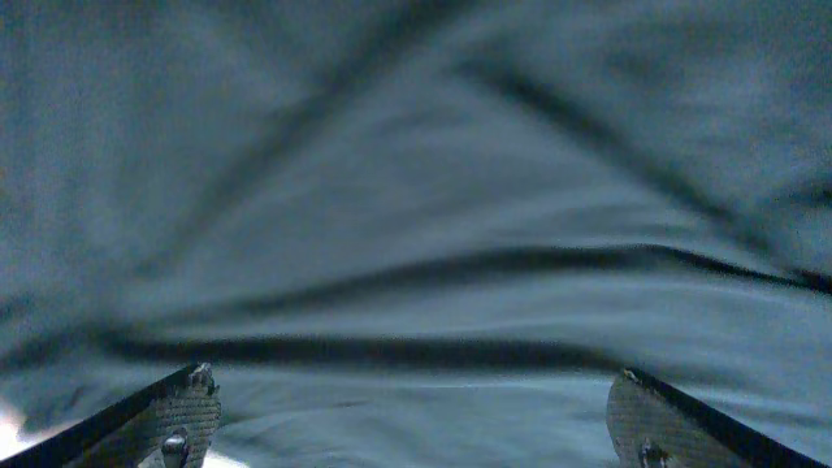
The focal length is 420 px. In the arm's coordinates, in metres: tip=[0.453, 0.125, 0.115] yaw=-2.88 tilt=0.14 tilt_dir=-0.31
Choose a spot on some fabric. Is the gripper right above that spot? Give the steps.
Fabric: at (420, 207)
Where the gripper would land: (443, 217)
Offset right in the picture ≈ -0.011 m
Offset up in the picture ≈ 0.005 m
Picture right, in the arm's axes = (cos(yaw), sin(yaw)) = (cos(-2.88), sin(-2.88)) = (-0.966, -0.259)
Picture up, in the arm's axes = (-sin(yaw), cos(yaw)) = (0.259, -0.966)
Move = offset right · picture right + offset up · picture up = -0.011 · (-0.966, -0.259) + 0.005 · (0.259, -0.966) = (0.012, -0.002) m
Target = tip + move = (0.453, 0.125) + (0.012, -0.002) = (0.465, 0.123) m
Length of the move = √(0.012² + (-0.002)²) = 0.012 m
Lined up (within 0.02 m)? 0.012 < 0.02, so yes
